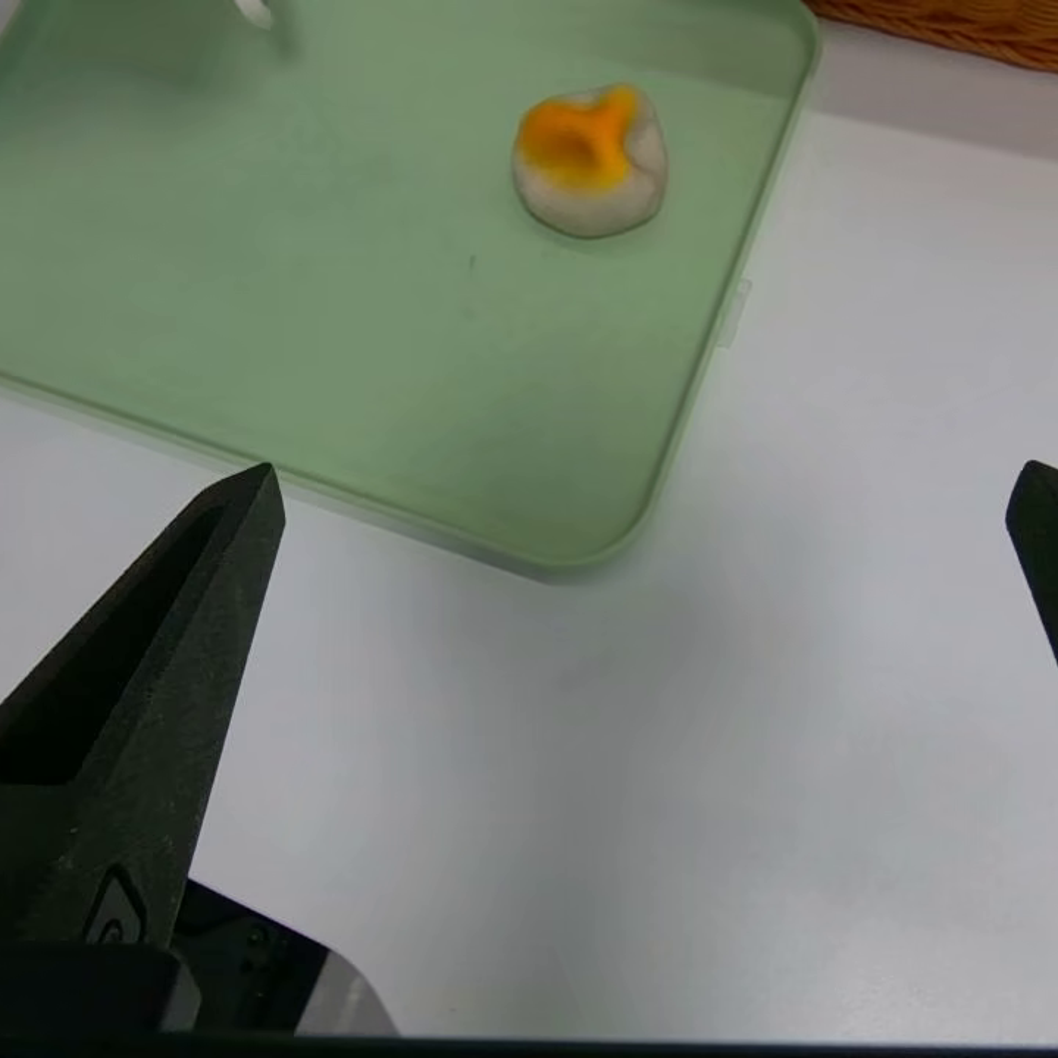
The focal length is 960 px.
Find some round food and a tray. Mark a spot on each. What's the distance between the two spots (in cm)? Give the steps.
Round food: at (588, 144), depth ≈ 35.0 cm
Tray: at (209, 240), depth ≈ 41.6 cm
Gap across the image ≈ 16.5 cm
Depth gap = 41.6 - 35.0 = 6.6 cm
Total distance = √(gap across the image² + depth gap²) = √(16.5² + 6.6²) = 17.8 cm
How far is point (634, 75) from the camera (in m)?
0.410
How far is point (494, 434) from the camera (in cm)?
36.7
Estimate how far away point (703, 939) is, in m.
0.304
